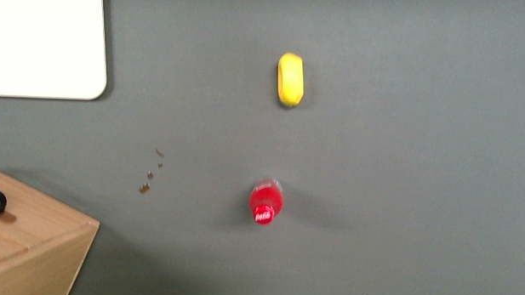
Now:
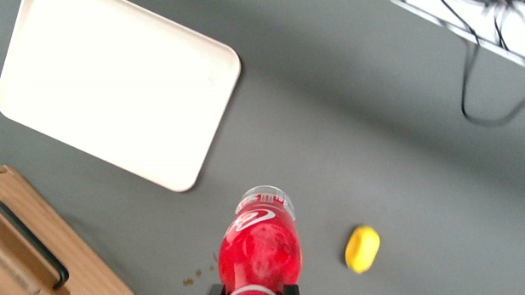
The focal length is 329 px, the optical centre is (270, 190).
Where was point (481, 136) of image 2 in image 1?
out of view
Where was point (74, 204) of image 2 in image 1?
[9, 155]
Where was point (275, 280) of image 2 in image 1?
moved
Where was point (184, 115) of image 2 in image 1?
[69, 21]
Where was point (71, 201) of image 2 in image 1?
[4, 154]
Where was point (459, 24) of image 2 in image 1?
out of view
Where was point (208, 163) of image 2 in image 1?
[112, 60]
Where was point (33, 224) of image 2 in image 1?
out of view
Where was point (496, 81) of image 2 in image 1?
out of view
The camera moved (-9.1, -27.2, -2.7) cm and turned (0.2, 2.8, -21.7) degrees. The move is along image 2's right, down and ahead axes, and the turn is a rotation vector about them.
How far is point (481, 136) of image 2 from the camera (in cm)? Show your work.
Match in image 1: out of view, so can't triangulate
Depth ≈ 57.0 cm
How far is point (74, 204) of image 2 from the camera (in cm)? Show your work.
Match in image 1: (9, 155)
Lens distortion: small
Corrected for the turn = (9, 155) rotated by (-0.2, -2.8, 21.7) degrees = (15, 54)
Shift in y = 54 - 204 = -150 px
Pixels from centre = 54 - 190 = -136 px
Depth = (focal length * move down - pixels from centre * move ahead) / shift = (329 * (-27.2) - (-136) * (-2.7)) / (-150) = (-8948.8 - 367.2) / (-150) = -9316 / (-150) = 62.1 cm
